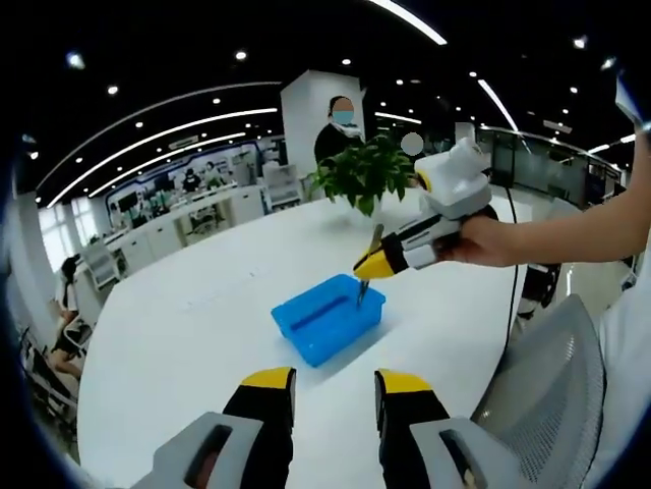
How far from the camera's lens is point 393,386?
84 mm

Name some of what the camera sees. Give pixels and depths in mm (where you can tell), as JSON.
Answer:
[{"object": "grey mesh chair", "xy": [549, 378]}, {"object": "container", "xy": [328, 319], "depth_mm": 393}]

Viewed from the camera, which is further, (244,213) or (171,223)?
(244,213)

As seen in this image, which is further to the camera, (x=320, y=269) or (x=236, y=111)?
(x=236, y=111)

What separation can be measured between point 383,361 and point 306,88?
3452 mm

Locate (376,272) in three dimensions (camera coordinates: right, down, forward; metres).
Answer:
(0.044, 0.009, 0.239)

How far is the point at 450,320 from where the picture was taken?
352 mm

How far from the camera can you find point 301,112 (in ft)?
8.799

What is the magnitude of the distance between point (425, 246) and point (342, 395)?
223 mm

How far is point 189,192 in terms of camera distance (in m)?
4.015

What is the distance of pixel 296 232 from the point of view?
814 mm

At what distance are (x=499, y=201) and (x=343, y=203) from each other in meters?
1.053

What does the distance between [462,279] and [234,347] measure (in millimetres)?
513

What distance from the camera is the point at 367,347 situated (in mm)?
328

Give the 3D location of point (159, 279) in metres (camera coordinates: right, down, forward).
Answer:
(-0.680, 0.056, 0.609)

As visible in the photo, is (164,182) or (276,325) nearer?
(276,325)

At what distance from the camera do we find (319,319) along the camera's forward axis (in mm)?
392

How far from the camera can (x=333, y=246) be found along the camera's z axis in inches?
26.57
